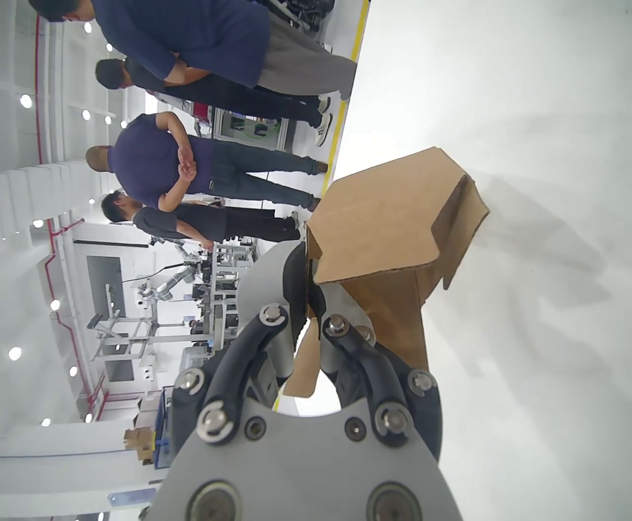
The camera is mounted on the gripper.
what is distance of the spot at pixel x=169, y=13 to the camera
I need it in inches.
about 33.0 inches

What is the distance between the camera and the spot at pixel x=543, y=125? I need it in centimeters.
about 15.4 centimeters

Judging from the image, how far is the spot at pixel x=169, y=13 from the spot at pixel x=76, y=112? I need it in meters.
about 5.576 meters

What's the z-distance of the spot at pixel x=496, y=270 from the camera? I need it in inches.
about 7.2 inches

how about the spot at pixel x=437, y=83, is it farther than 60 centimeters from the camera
no

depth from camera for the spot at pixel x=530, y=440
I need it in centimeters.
about 15.0 centimeters

